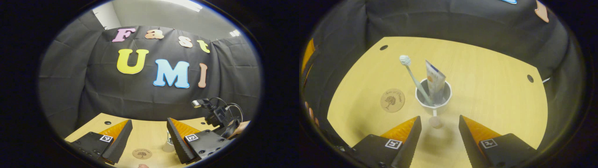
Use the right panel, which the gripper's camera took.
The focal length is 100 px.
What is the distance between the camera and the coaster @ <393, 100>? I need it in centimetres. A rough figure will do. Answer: 26 centimetres
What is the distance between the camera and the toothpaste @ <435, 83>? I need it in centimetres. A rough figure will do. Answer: 16 centimetres
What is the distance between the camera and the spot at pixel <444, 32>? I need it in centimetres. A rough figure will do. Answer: 48 centimetres
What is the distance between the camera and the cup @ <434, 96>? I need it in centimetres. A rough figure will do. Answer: 20 centimetres
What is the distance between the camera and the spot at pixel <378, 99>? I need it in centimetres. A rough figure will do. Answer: 25 centimetres
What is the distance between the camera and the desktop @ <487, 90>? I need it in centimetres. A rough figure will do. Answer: 30 centimetres
